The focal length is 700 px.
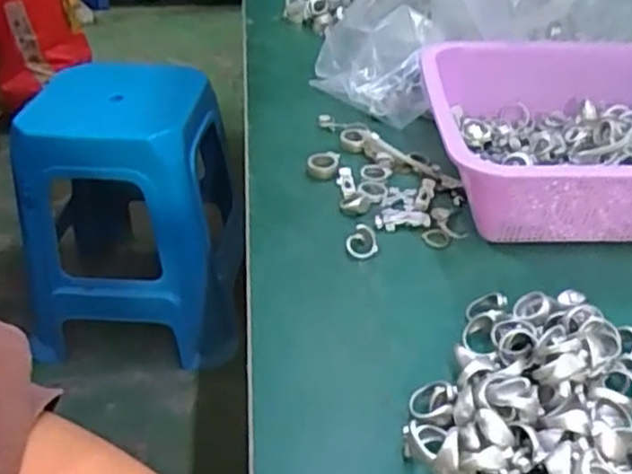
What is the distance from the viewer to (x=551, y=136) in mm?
573

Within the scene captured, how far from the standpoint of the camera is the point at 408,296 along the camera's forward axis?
0.465m

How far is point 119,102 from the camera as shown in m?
1.246

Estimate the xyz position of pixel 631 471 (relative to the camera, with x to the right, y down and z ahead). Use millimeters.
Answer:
(151, 112, 332)

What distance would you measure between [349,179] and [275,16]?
15.03 inches

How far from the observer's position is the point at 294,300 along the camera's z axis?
18.07 inches

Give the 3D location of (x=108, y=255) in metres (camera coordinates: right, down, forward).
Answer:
(-0.468, 0.040, 1.629)

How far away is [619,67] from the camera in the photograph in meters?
0.609

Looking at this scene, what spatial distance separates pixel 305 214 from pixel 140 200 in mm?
1116

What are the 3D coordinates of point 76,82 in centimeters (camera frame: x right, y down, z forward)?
(-43.1, -28.2, 129.7)

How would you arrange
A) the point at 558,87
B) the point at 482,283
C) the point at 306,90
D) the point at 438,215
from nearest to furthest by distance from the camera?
the point at 482,283 < the point at 438,215 < the point at 558,87 < the point at 306,90

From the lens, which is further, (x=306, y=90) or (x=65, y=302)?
(x=65, y=302)

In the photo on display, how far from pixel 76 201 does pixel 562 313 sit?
4.488ft

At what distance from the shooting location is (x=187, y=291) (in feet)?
4.272

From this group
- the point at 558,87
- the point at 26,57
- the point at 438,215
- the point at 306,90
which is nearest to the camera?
the point at 438,215

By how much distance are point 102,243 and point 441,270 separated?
4.181 feet

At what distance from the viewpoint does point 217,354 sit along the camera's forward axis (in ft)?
4.571

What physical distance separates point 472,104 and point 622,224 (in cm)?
18.4

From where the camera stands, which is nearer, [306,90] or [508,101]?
[508,101]

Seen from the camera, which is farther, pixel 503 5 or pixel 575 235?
pixel 503 5

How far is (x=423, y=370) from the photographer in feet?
1.346

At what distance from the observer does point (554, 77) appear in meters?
0.605

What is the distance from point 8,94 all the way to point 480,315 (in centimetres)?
188.8
